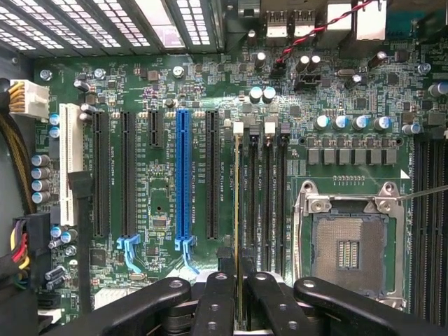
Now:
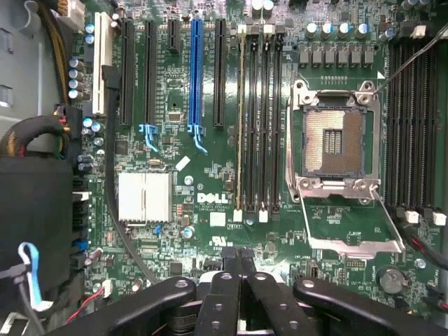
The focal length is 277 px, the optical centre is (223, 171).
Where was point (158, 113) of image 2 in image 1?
[140, 218]
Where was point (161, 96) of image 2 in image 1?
[143, 198]
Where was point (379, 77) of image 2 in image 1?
[402, 176]
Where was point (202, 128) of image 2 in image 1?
[193, 238]
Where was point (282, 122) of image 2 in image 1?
[288, 231]
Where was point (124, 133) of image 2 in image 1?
[100, 241]
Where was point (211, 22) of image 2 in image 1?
[200, 109]
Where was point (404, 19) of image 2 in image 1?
[432, 108]
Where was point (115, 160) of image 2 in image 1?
[91, 272]
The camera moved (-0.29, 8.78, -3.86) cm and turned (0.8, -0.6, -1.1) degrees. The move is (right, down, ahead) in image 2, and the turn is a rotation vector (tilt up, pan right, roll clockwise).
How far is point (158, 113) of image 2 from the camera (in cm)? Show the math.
Same point in image 1: (140, 218)
Lens distortion: small
Corrected for the turn = (140, 218) rotated by (-0.8, 0.6, 1.1) degrees = (142, 220)
Shift in y = 220 - 113 = 107 px
Pixels from centre = 220 - 171 = 49 px
Depth = (focal length * move down - pixels from centre * move ahead) / shift = (277 * 8.78 - 49 * (-3.86)) / 107 = (2432.06 - (-189.14)) / 107 = 2621.2 / 107 = 24.5 cm
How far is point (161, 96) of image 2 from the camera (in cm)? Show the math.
Same point in image 1: (143, 198)
Lens distortion: small
Corrected for the turn = (143, 198) rotated by (-0.8, 0.6, 1.1) degrees = (145, 200)
Shift in y = 200 - 96 = 104 px
Pixels from centre = 200 - 171 = 29 px
Depth = (focal length * move down - pixels from centre * move ahead) / shift = (277 * 8.78 - 29 * (-3.86)) / 104 = (2432.06 - (-111.94)) / 104 = 2544 / 104 = 24.5 cm
